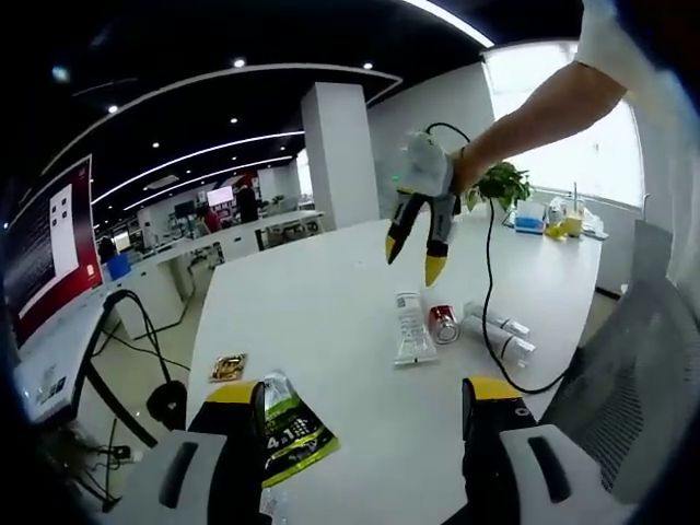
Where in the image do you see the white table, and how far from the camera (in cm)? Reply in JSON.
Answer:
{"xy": [317, 284], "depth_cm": 58.2}

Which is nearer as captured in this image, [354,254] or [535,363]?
[535,363]

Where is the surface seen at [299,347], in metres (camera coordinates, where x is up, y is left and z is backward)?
(-0.113, 0.100, -0.355)

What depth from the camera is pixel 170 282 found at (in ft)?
6.552

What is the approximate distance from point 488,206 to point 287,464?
131.3cm

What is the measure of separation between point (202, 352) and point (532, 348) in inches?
21.27

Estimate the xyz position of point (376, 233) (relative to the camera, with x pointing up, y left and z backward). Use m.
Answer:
(0.201, -0.072, -1.044)

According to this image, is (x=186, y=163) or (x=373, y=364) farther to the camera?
(x=186, y=163)

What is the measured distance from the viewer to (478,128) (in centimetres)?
207.1

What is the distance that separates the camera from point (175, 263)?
2296 mm

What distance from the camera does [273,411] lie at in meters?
0.231

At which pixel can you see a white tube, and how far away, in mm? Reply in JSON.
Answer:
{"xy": [411, 326], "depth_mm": 334}

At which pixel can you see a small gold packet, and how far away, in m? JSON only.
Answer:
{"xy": [228, 366], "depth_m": 0.314}

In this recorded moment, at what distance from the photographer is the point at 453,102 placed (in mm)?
2163

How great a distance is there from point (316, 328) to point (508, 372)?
31.5 centimetres

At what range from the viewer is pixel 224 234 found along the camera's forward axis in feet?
7.715

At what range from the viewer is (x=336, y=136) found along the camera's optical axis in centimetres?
255.1

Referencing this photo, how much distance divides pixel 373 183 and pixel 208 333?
3003 millimetres

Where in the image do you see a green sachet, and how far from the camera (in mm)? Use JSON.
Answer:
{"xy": [287, 427], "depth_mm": 211}

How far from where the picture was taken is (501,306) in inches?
14.56

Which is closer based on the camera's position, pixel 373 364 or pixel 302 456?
pixel 302 456
